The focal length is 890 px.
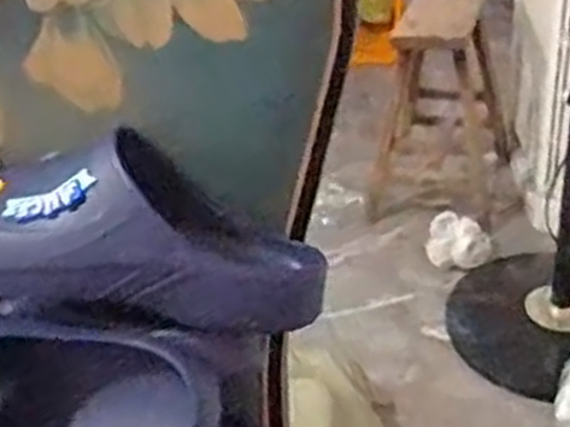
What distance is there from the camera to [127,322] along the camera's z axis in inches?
23.27

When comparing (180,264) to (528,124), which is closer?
(180,264)

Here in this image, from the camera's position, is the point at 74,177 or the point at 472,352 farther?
the point at 472,352

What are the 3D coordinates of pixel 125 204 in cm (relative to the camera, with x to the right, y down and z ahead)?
(-10.3, -0.6, 58.2)

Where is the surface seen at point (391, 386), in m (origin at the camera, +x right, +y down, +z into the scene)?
(0.184, 0.299, 1.546)

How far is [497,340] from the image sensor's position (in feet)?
5.292

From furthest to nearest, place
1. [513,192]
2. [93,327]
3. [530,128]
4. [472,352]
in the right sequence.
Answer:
[513,192] → [530,128] → [472,352] → [93,327]

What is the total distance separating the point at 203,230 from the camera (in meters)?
0.634

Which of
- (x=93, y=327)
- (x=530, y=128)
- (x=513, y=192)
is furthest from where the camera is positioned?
(x=513, y=192)

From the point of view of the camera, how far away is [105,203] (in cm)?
58.3

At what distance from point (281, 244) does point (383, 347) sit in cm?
102.1

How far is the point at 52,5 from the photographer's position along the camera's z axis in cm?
60.4

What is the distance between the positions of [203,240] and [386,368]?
101.1 centimetres

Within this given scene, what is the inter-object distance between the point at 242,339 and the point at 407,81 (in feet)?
4.551

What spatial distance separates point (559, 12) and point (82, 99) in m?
1.232

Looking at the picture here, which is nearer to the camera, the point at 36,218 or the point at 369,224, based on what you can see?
the point at 36,218

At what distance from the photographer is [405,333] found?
165.2cm

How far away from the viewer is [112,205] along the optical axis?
58.3cm

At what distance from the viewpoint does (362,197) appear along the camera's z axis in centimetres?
199.2

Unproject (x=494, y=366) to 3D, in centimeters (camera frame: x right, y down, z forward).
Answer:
(37.2, 27.1, 158.0)

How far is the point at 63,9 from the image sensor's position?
1.989ft

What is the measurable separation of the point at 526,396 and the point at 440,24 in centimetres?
71.1

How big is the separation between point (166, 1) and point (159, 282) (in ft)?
0.607
